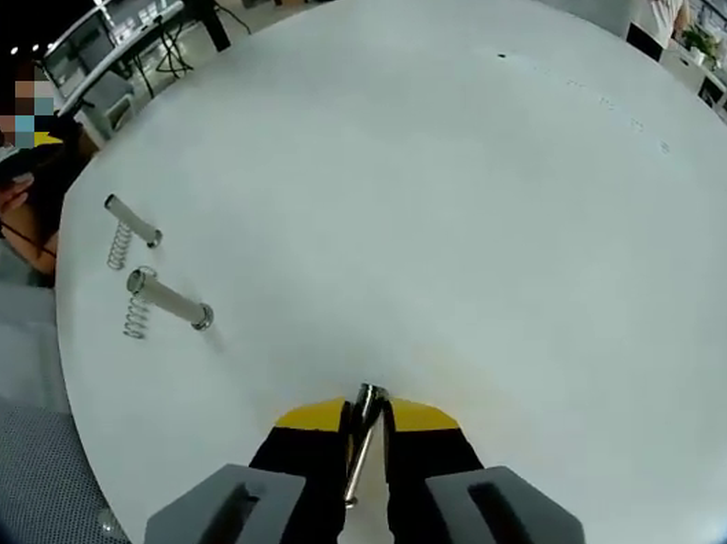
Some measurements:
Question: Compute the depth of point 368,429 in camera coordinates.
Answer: 11.1 cm

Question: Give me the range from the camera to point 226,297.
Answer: 16.0 cm

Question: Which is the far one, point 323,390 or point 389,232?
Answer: point 389,232

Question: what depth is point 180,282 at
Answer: 17.1 cm

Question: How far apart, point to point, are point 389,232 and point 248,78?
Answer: 31.6 cm

